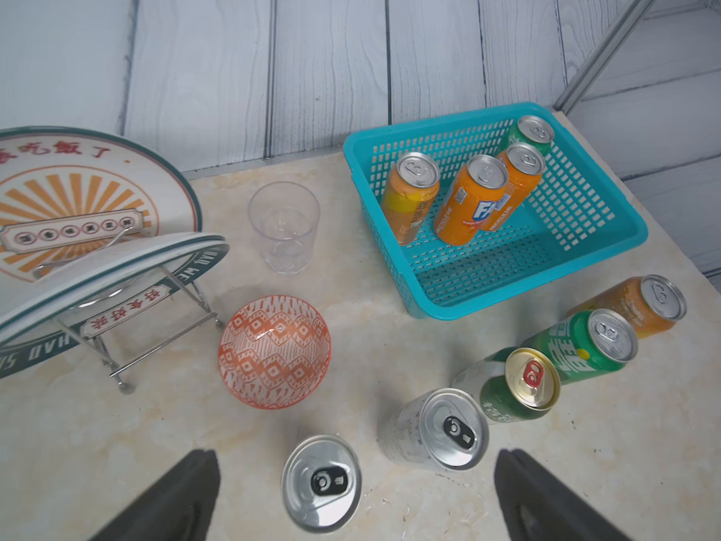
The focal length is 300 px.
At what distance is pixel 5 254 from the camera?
0.750 feet

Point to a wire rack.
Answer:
(165, 345)

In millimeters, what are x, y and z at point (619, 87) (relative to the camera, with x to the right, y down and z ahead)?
(494, -328, 619)

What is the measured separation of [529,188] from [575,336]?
0.19 m

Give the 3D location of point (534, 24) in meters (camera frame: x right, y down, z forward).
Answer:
(0.279, -0.371, 0.521)

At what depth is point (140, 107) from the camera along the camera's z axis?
37.5 centimetres

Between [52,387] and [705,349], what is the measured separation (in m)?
0.86

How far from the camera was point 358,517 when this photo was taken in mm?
297

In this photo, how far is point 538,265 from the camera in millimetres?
482

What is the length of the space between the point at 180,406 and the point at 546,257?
54.4 cm

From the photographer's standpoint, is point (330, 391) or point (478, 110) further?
point (478, 110)

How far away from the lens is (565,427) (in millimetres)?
377

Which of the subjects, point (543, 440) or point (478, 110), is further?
point (478, 110)

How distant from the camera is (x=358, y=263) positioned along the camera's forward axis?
434 mm

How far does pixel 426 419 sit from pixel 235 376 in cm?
19.8

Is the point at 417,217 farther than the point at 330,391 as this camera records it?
Yes

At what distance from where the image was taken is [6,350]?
0.694 ft

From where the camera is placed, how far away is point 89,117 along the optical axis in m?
0.36
